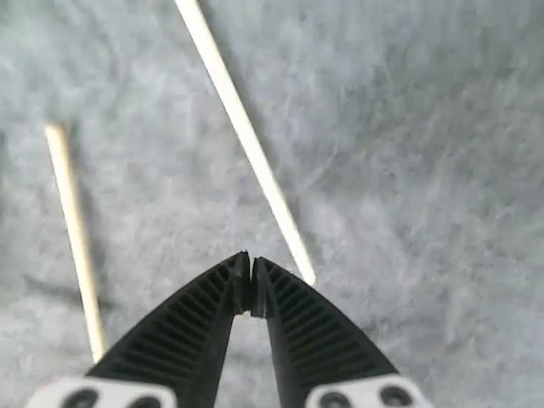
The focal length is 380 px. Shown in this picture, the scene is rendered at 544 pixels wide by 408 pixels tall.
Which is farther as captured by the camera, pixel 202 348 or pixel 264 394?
pixel 264 394

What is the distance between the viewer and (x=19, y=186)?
16.2 centimetres

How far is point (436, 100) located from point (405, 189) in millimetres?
36

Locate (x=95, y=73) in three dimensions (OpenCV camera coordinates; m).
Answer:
(-0.061, -0.045, 0.138)

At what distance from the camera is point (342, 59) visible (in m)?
0.131

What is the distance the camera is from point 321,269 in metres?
0.172

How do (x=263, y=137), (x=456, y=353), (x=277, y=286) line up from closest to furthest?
(x=277, y=286), (x=263, y=137), (x=456, y=353)

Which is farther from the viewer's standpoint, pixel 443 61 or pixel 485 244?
pixel 485 244

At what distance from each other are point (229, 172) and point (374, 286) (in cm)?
8.4

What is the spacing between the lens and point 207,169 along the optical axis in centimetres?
15.3

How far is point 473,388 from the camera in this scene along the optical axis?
0.210m

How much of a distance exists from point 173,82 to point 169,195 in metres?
0.046

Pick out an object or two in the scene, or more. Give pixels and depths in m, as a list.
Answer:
- pale chopstick [254,161]: 0.150 m
- tan chopstick [75,237]: 0.172 m

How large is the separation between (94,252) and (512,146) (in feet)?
0.581

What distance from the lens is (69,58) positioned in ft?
0.447

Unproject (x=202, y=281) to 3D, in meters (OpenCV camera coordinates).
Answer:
(-0.019, 0.024, 0.113)

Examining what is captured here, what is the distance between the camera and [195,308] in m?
0.103

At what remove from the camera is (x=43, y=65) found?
13.8 cm
